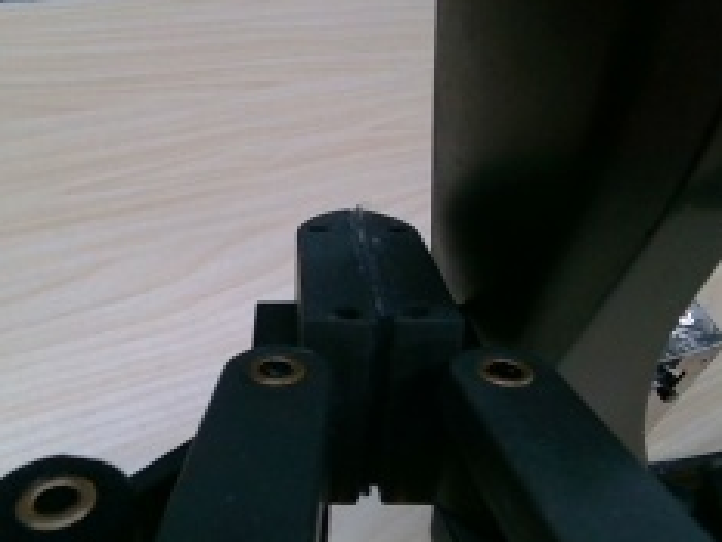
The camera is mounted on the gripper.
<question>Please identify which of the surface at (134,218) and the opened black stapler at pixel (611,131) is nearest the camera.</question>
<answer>The nearer one is the opened black stapler at pixel (611,131).</answer>
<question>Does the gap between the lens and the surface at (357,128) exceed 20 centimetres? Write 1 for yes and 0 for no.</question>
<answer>1</answer>
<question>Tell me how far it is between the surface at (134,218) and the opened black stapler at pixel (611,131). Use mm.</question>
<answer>That's roughly 263 millimetres.</answer>
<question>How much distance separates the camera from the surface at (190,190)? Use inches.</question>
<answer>12.7 inches, roughly.</answer>
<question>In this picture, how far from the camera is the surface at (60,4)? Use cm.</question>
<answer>40.1 centimetres.</answer>
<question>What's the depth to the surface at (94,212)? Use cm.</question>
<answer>The depth is 29.9 centimetres.</answer>
